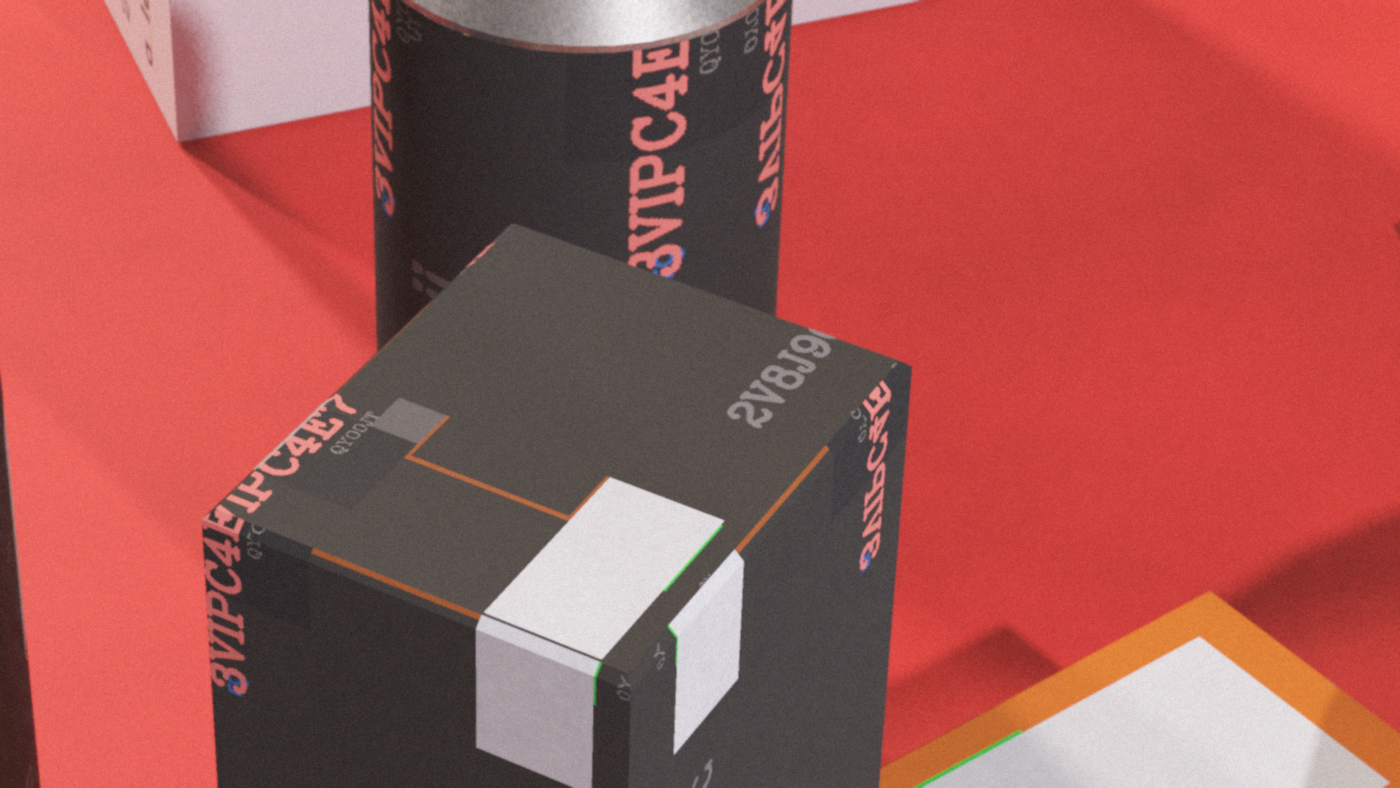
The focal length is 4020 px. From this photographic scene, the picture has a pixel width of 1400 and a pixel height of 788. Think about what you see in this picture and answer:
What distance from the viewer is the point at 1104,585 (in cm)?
60.3

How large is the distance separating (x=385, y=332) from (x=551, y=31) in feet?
0.20

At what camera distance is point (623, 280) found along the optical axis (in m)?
0.33

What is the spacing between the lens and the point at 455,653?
0.30 meters

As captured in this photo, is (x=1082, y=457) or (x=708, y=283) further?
(x=1082, y=457)

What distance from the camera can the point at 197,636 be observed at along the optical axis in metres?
0.59

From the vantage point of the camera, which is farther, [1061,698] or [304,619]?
[1061,698]

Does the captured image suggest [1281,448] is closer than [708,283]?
No

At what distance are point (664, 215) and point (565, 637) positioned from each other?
0.20 m

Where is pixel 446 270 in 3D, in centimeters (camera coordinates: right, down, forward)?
(-3.2, -1.5, 50.3)

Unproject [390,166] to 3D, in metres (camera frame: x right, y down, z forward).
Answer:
(-0.039, -0.029, 0.504)

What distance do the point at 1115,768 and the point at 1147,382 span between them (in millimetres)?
139

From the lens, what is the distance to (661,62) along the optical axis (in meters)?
0.48

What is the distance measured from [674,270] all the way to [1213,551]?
0.14 meters

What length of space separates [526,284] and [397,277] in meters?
0.18

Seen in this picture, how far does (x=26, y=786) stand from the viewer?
0.44m

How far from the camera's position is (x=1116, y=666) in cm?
52.9

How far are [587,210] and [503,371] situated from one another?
6.79 inches

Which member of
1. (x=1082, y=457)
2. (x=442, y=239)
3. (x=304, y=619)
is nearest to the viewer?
(x=304, y=619)

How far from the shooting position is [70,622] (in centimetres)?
58.9

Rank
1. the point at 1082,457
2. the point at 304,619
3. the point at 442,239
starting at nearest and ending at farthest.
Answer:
1. the point at 304,619
2. the point at 442,239
3. the point at 1082,457

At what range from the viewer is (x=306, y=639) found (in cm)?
30.7

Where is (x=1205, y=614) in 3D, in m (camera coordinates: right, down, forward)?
(0.068, 0.030, 0.538)
